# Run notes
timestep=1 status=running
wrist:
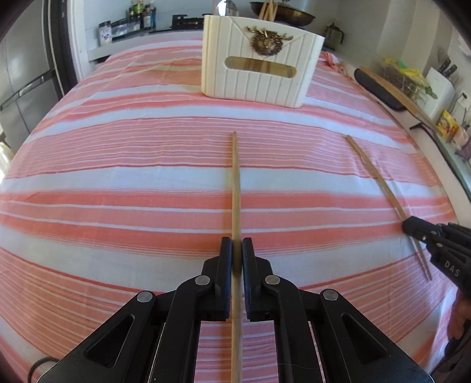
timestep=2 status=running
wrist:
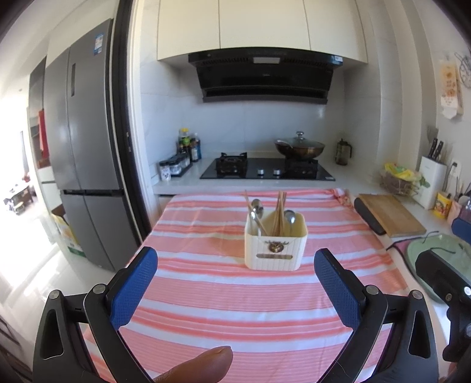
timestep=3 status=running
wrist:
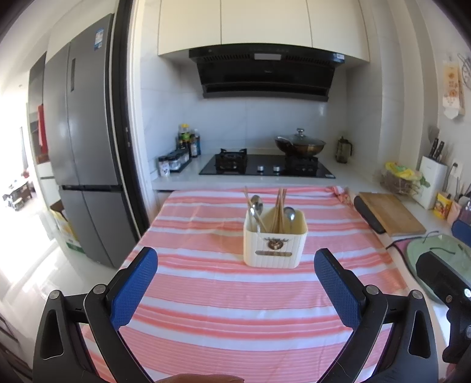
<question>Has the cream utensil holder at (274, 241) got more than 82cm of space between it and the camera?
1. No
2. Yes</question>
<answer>1</answer>
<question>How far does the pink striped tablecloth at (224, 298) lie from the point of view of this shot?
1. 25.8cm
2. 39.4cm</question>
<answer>2</answer>
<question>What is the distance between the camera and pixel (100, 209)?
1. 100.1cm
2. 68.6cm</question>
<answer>1</answer>
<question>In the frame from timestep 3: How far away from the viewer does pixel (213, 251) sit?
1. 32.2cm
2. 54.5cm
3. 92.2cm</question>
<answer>2</answer>
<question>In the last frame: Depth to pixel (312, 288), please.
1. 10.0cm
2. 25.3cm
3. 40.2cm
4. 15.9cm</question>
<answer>3</answer>
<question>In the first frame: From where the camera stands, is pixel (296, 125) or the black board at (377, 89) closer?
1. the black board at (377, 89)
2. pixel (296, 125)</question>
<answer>2</answer>
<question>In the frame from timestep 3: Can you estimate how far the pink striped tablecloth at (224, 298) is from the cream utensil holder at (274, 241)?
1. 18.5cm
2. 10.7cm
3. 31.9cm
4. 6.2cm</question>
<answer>1</answer>
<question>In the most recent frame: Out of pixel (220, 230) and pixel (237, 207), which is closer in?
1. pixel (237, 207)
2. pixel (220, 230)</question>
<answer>2</answer>
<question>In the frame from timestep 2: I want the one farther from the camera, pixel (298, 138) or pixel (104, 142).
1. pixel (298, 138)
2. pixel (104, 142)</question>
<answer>1</answer>
